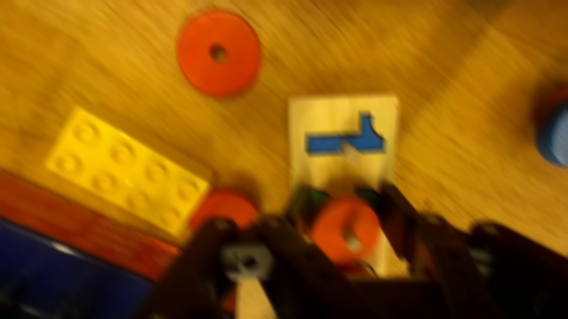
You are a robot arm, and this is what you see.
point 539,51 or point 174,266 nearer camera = point 174,266
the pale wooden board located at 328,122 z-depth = 149 mm
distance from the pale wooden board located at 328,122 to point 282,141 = 28 mm
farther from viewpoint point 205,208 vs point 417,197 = point 417,197
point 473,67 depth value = 164 mm
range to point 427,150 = 176 mm
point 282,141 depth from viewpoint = 165 mm
